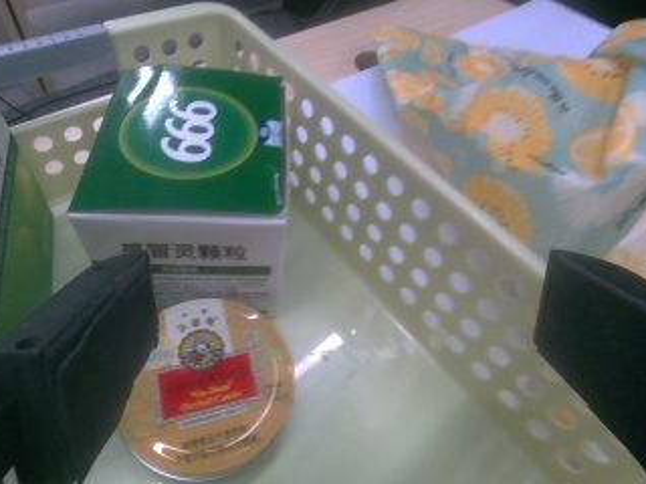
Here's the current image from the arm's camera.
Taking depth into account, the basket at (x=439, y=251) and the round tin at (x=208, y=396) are 4.3 inches apart.
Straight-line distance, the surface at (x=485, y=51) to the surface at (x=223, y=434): 15.2 inches.
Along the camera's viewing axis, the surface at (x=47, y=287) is 7.9 inches out.
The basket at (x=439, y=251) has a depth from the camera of 7.2 inches.
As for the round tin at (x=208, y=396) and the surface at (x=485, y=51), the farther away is the surface at (x=485, y=51).
